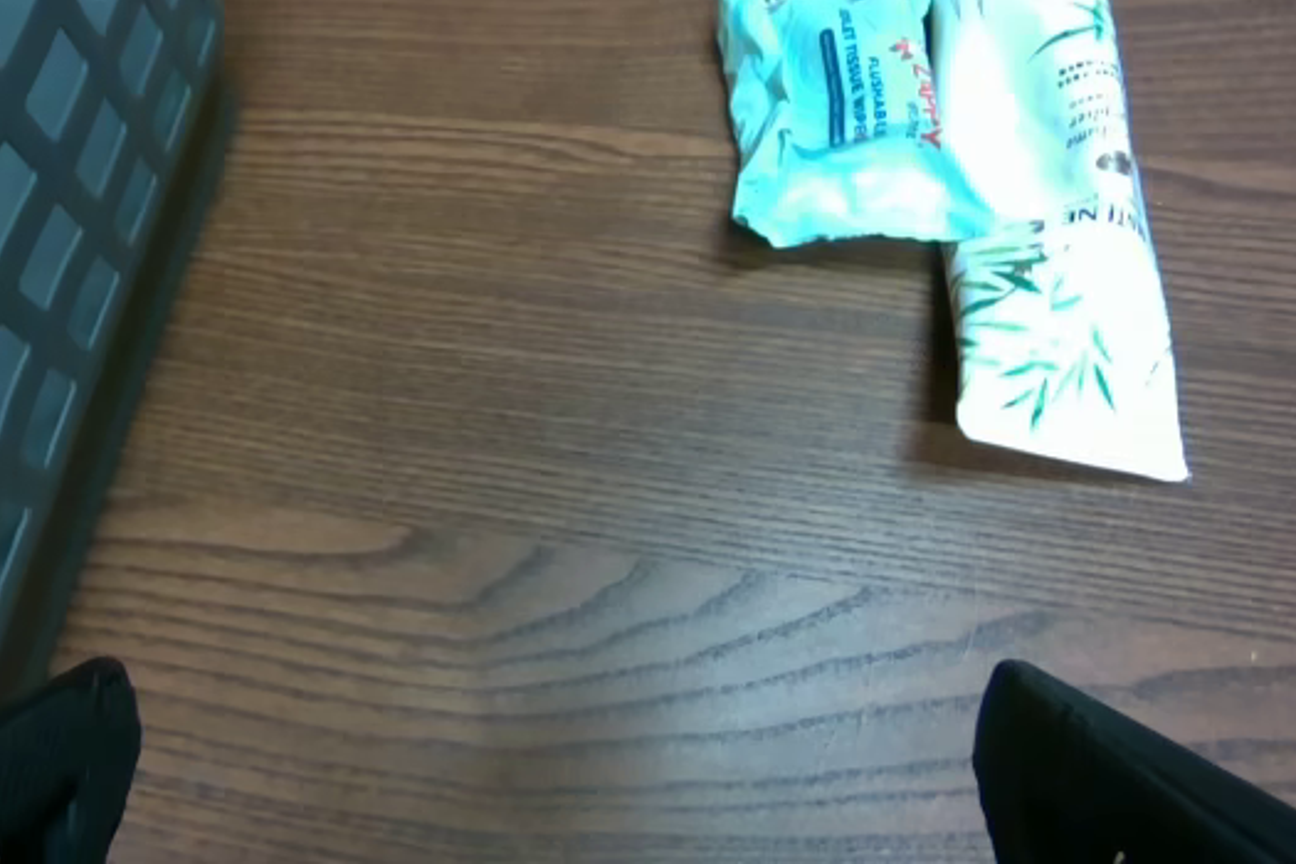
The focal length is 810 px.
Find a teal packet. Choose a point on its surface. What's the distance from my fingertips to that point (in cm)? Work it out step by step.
Where the fingertips would meet: at (537, 706), depth: about 9.5 cm
Teal packet: at (845, 169), depth: about 24.5 cm
Forward = object depth - fingertip depth = 24.5 - 9.5 = 15.0 cm
Right of the fingertips: about 9.3 cm
Down from the fingertips: about -11.1 cm
Distance = sqrt(forward^2 + right^2 + down^2) = sqrt(15.0^2 + 9.3^2 + (-11.1)^2) = 20.8 cm
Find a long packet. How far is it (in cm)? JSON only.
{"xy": [1052, 282], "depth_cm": 22.5}
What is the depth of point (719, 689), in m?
0.220
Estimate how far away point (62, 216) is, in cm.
20.0
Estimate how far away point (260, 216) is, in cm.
29.8
